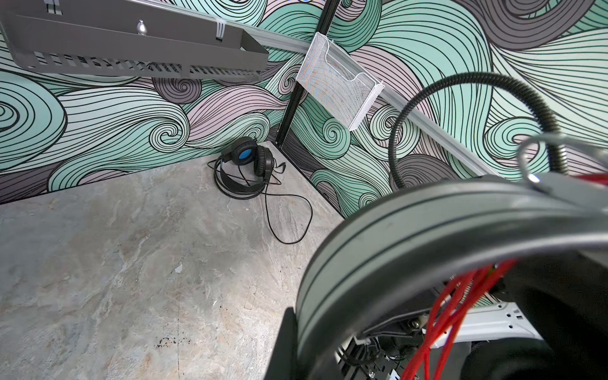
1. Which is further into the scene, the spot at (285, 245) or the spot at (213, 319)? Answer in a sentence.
Between the spot at (285, 245) and the spot at (213, 319), the greater distance from the camera belongs to the spot at (285, 245).
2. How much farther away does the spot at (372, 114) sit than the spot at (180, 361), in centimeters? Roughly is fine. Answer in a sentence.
With the spot at (180, 361) set to zero depth, the spot at (372, 114) sits at 32 cm.
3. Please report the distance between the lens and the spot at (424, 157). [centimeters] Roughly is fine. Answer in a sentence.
Relative to the camera, the spot at (424, 157) sits at a depth of 67 cm.
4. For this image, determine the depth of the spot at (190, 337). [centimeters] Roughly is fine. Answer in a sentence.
The picture puts the spot at (190, 337) at a depth of 43 cm.
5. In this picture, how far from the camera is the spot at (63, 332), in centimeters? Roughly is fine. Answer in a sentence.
The distance from the camera to the spot at (63, 332) is 37 cm.
